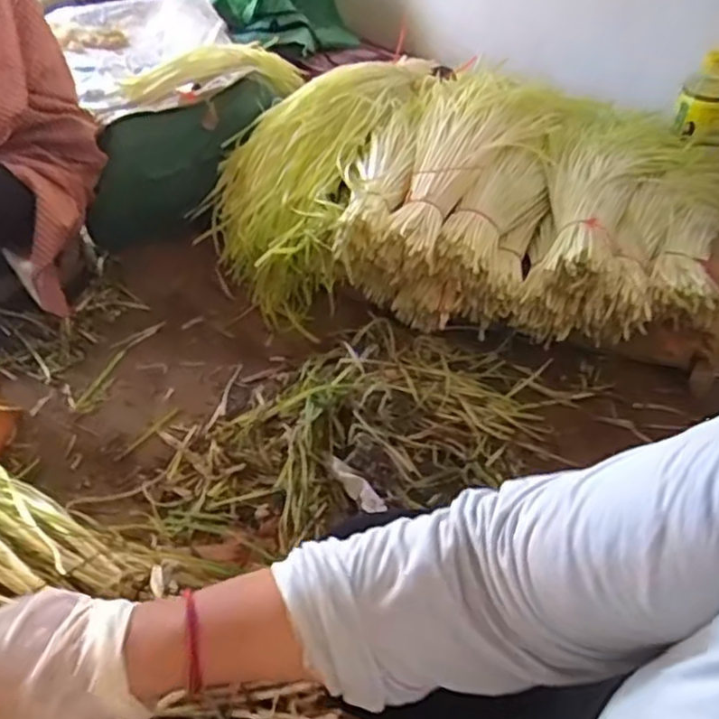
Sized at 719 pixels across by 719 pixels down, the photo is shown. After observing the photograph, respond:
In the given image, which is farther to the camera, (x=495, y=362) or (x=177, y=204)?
(x=177, y=204)

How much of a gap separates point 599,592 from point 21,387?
106.2cm

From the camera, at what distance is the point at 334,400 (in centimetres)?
104.9

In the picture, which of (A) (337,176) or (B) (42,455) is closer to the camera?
(B) (42,455)

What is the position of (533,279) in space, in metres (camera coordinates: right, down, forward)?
(0.262, -0.121, 1.067)

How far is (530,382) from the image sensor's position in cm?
109.7

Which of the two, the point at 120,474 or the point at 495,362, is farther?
the point at 495,362

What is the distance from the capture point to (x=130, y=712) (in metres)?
0.353

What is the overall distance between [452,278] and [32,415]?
696 millimetres

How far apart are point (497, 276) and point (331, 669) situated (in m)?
0.777

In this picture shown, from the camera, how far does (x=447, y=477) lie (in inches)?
39.02

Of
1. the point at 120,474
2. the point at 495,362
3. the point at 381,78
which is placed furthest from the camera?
the point at 381,78

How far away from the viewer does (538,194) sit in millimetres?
1181

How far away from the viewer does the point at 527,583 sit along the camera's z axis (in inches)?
13.69

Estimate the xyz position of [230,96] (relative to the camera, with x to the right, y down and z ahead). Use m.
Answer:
(-0.240, -0.490, 1.292)

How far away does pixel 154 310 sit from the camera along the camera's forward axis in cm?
129.8

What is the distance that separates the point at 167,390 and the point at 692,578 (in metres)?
0.967

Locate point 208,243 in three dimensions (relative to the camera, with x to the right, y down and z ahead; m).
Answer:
(-0.295, -0.226, 1.355)

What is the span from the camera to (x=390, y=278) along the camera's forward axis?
43.25 inches

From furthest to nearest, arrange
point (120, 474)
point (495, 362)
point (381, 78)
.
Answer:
point (381, 78) > point (495, 362) > point (120, 474)

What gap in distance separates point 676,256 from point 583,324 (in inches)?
7.06

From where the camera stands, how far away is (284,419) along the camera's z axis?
1.048 m

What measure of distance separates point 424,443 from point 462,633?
0.650 meters
